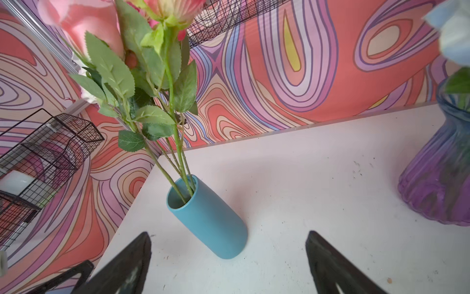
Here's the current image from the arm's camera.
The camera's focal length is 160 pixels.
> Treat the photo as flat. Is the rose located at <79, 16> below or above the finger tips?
The rose located at <79, 16> appears above the finger tips in the photo.
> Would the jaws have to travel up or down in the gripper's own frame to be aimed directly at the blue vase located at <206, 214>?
You'd move down.
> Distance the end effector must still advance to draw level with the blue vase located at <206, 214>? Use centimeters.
Roughly 15.2 centimeters ahead of the tips.
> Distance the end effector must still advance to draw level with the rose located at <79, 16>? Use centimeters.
Roughly 10.3 centimeters ahead of the tips.
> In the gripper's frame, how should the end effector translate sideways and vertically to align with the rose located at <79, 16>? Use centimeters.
You'd move 11.6 centimeters left and 11.6 centimeters up.
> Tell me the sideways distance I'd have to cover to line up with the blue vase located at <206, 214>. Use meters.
Something like 0.032 meters left.
